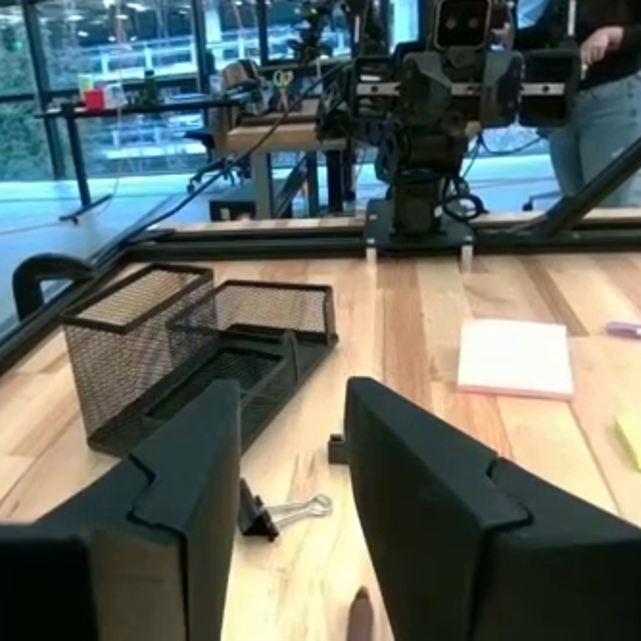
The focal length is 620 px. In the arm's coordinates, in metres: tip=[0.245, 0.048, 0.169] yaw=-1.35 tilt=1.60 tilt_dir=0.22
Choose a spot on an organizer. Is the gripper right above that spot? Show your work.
Organizer: at (166, 334)
Spot straight below the gripper: below the image
Gap right in the image ≈ -0.072 m
Gap up in the image ≈ 0.297 m
Image right, in the arm's axes = (cos(yaw), sin(yaw)) = (cos(-1.35), sin(-1.35)) = (0.219, -0.976)
Image up, in the arm's axes = (-sin(yaw), cos(yaw)) = (0.976, 0.219)
Move = gap right × image right + gap up × image up = -0.072 × (0.219, -0.976) + 0.297 × (0.976, 0.219) = (0.274, 0.135) m
Goal = tip + move = (0.245, 0.048) + (0.274, 0.135) = (0.519, 0.183) m
Length of the move = √(0.274² + 0.135²) = 0.305 m
Lined up (within 0.02 m)? 0.305 ≥ 0.02, so no
